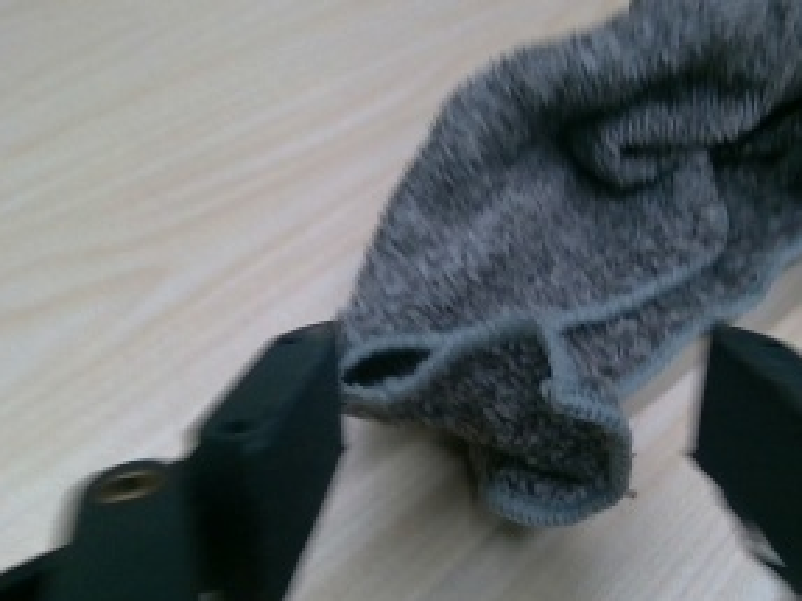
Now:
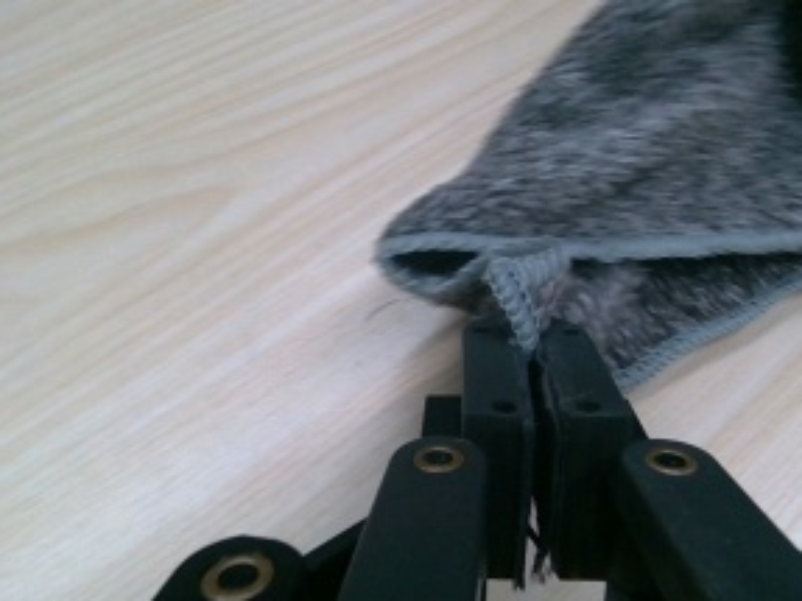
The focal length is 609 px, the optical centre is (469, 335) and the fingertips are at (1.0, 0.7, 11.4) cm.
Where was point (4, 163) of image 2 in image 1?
out of view
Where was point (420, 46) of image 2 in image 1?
[347, 124]
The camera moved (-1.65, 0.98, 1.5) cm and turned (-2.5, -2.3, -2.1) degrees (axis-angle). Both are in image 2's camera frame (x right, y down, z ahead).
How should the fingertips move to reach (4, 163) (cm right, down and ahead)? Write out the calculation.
Match in image 1: out of view, so can't triangulate
Depth ≈ 17.1 cm
Right of the camera ≈ -13.2 cm
Down from the camera ≈ -4.9 cm
Offset = (right, down, depth) - fingertips = (-13.2, -4.9, 17.1) - (1.0, 0.7, 11.4) = (-14.2, -5.6, 5.7) cm
Between the fingers? no
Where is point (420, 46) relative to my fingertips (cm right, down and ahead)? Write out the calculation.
Match in image 1: (347, 124)
Lens distortion: small
With the camera's turn undone = (347, 124) rotated by (2.5, 2.3, 2.1) degrees = (379, 91)
Shift in y = 91 - 46 = 45 px
Pixels from centre = 91 - 335 = -244 px
Depth = (focal length * move down - pixels from centre * move ahead) / shift = (609 * 0.98 - (-244) * 1.5) / 45 = (596.82 - (-366)) / 45 = 962.82 / 45 = 21.4 cm
Right of the camera = (x - centre x) * depth / focal length = (420 - 469) * 21.4 / 609 = -1.7 cm
Down from the camera = (y - centre y) * depth / focal length = (46 - 335) * 21.4 / 609 = -10.2 cm
Offset = (right, down, depth) - fingertips = (-1.7, -10.2, 21.4) - (1.0, 0.7, 11.4) = (-2.7, -10.9, 10.0) cm
Between the fingers? no
